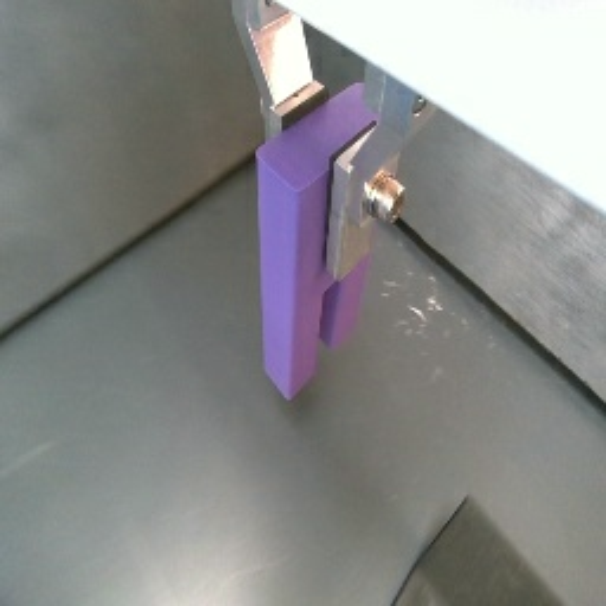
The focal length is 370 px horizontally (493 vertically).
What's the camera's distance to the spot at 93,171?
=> 26.0 cm.
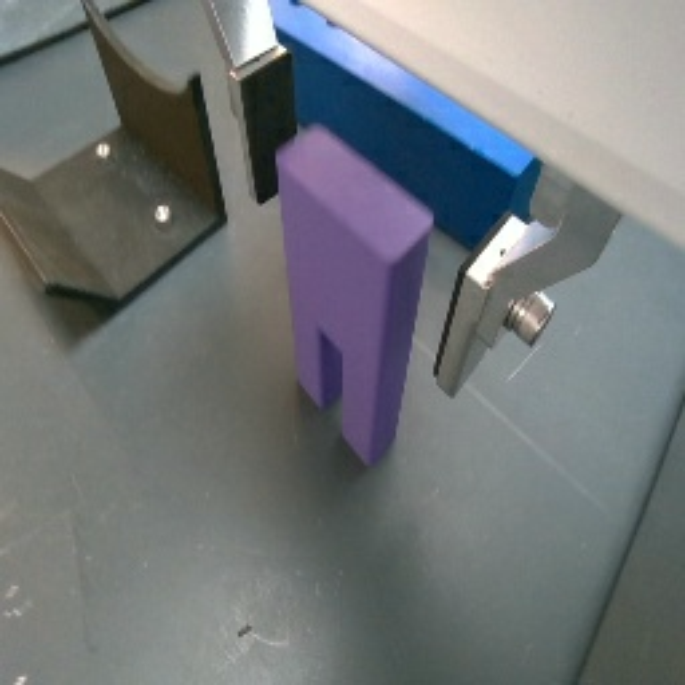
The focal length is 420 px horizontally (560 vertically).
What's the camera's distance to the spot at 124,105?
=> 29.0 cm.
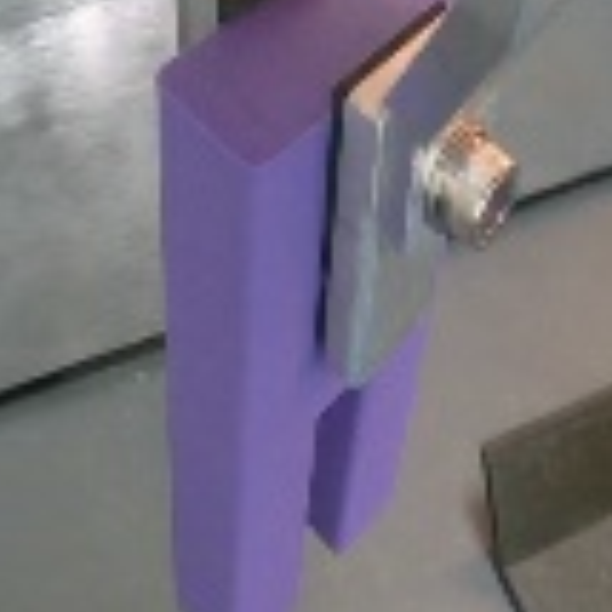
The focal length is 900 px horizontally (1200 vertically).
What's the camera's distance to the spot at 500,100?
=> 49.0 cm.
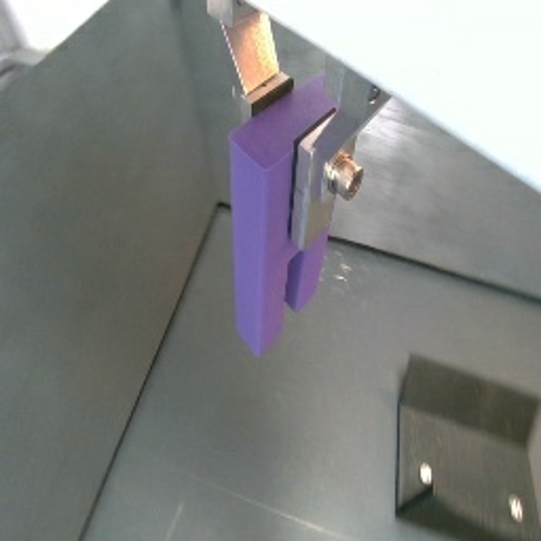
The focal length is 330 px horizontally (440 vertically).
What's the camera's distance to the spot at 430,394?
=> 31.7 cm.
